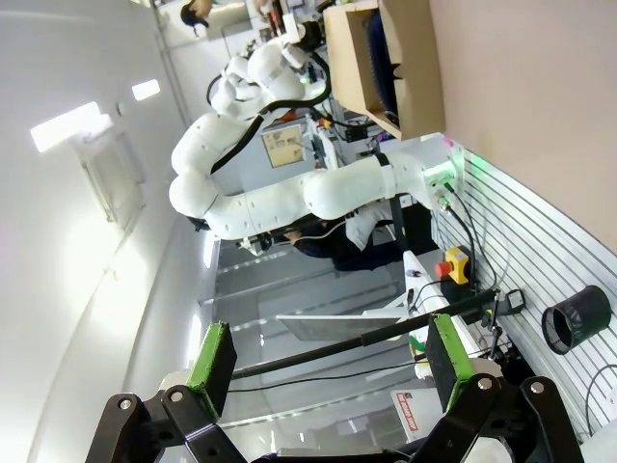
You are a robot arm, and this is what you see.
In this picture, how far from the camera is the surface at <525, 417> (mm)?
Somewhere near 81 mm.
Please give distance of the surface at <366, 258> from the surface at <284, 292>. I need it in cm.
I get 145.5 cm.
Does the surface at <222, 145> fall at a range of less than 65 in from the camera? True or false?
true
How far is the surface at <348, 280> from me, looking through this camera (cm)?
I'd say 413.2 cm.
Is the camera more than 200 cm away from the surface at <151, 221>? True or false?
true
